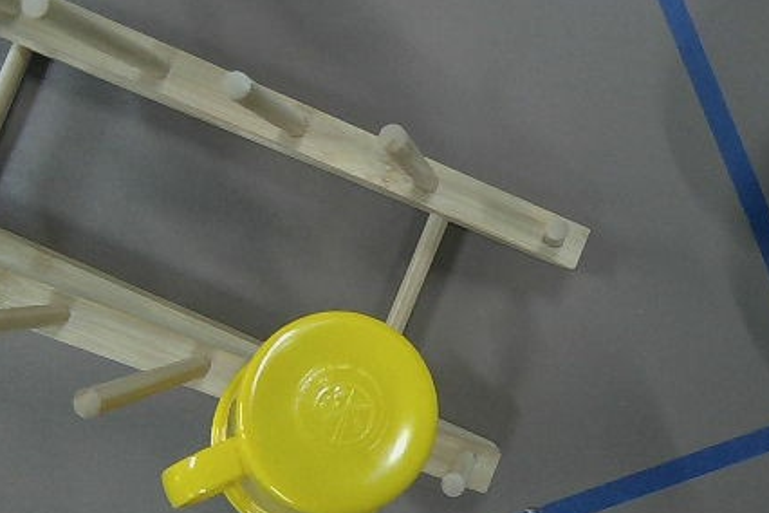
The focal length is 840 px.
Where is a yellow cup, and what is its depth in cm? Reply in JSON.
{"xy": [325, 421], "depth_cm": 26.8}
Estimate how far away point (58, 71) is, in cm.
39.9
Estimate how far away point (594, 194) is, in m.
0.369
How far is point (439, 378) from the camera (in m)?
0.372
